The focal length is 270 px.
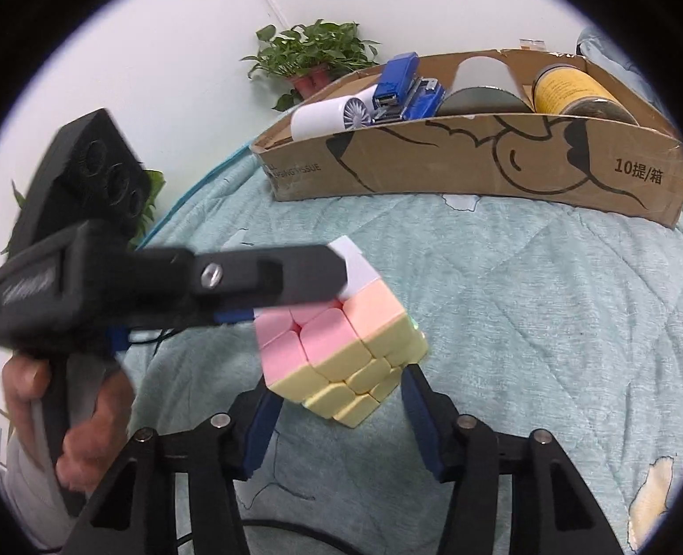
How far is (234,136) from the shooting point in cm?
78.1

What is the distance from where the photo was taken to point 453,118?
0.147 metres

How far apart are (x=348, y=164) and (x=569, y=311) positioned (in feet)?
0.665

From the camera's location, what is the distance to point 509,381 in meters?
0.100

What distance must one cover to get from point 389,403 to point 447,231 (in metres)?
0.121

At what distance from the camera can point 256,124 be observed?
83.5 cm

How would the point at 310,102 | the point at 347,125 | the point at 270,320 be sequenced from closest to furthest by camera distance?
the point at 270,320 → the point at 347,125 → the point at 310,102

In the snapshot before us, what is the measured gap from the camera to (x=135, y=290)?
0.050m

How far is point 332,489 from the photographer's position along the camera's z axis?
0.099 metres

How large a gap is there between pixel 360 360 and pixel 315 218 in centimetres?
18.5

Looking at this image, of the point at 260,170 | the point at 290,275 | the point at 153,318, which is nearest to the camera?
the point at 153,318

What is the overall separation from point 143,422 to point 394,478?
0.220 meters

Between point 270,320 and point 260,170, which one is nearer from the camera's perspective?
point 270,320

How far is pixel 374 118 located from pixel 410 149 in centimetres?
4.2

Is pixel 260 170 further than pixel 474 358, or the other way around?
pixel 260 170

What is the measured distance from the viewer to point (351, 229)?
0.222m

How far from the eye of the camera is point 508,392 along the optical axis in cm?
9.7

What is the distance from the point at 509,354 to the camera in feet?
0.356

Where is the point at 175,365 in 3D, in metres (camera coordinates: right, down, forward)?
(-0.149, 0.076, 0.200)

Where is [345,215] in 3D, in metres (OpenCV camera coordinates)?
(0.004, -0.055, 0.237)

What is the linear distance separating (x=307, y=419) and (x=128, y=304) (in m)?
0.110

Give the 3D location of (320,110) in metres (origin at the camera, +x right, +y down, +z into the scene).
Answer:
(-0.019, -0.149, 0.207)

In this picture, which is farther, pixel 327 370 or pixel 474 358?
pixel 474 358
